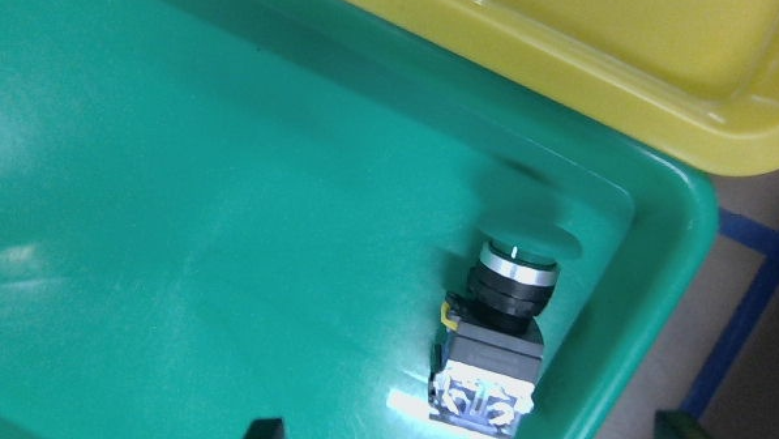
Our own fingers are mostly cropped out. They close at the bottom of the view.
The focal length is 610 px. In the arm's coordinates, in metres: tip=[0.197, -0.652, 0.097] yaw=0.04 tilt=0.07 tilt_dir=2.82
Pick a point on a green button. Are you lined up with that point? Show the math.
Green button: at (504, 333)
Spot straight below the gripper: (464, 358)
Error right in the image ≈ 0.014 m
Error up in the image ≈ 0.009 m
Image right, in the arm's axes = (cos(yaw), sin(yaw)) = (cos(0.04), sin(0.04)) = (0.999, 0.040)
Image up, in the arm's axes = (-sin(yaw), cos(yaw)) = (-0.040, 0.999)
Move = error right × image right + error up × image up = 0.014 × (0.999, 0.040) + 0.009 × (-0.040, 0.999) = (0.014, 0.010) m
Goal = tip + move = (0.197, -0.652) + (0.014, 0.010) = (0.211, -0.642) m
Length of the move = √(0.014² + 0.010²) = 0.017 m
Lined up (within 0.02 m)? 0.017 < 0.02, so yes
